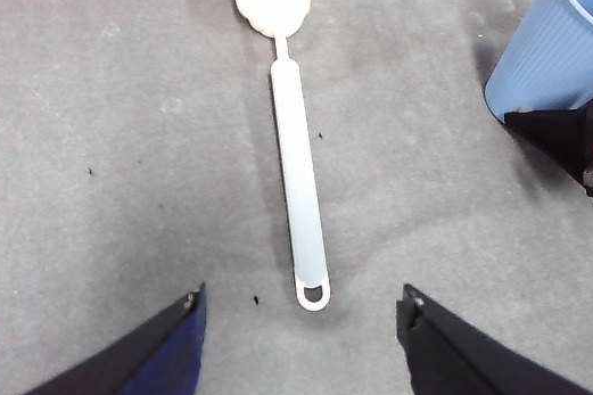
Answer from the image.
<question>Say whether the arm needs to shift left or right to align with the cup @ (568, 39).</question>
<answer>right</answer>
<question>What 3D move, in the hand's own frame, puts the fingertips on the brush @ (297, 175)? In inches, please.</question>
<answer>left 0.1, down 1.0 and forward 7.2</answer>
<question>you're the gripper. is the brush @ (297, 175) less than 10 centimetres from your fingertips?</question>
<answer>no</answer>
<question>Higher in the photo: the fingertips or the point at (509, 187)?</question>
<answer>the point at (509, 187)</answer>
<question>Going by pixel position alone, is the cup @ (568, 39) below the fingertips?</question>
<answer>no</answer>
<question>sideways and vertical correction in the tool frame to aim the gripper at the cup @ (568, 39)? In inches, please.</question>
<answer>right 5.9 and up 2.1</answer>
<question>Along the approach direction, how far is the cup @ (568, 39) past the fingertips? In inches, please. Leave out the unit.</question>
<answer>7.6</answer>
